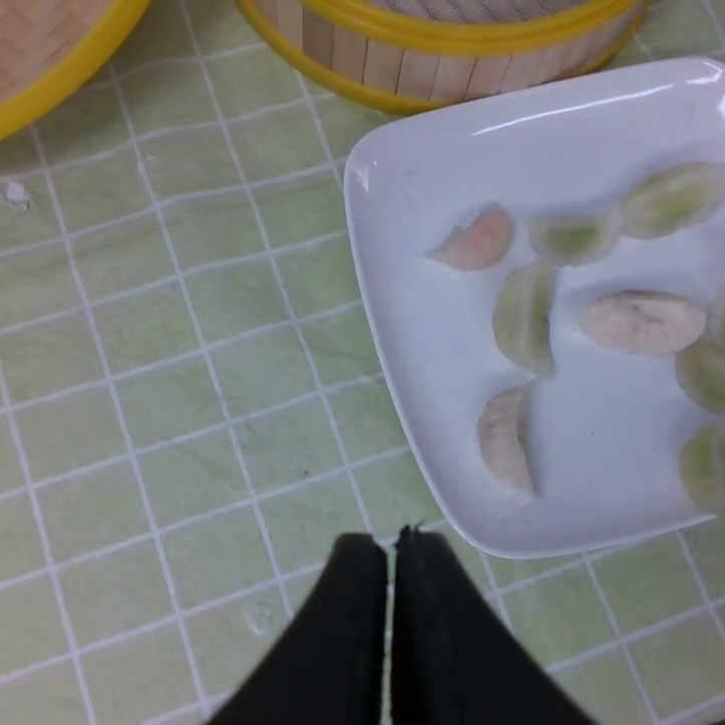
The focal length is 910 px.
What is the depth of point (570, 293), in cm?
46.7
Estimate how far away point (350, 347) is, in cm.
45.6
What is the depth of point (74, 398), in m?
0.439
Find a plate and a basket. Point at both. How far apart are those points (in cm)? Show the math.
Plate: pixel (542, 149), depth: about 48.5 cm
Basket: pixel (412, 56), depth: about 44.5 cm
Difference in the image plane: about 7.9 cm
Depth difference = 48.5 - 44.5 = 4.0 cm
Total distance = sqrt(difference in the image plane^2 + depth difference^2) = sqrt(7.9^2 + 4.0^2) = 8.9 cm
